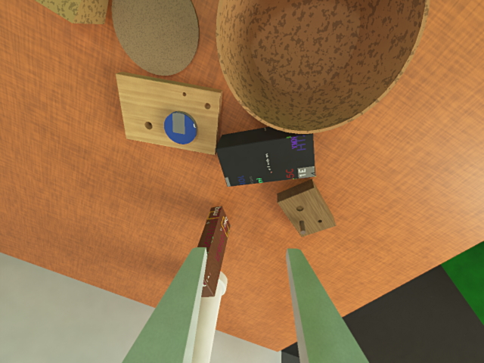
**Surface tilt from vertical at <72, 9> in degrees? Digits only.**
66

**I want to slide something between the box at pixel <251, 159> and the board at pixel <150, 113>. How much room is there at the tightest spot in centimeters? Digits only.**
0.4

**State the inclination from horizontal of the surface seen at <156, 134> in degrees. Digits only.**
0

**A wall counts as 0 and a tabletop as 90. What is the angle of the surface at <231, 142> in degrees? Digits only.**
1

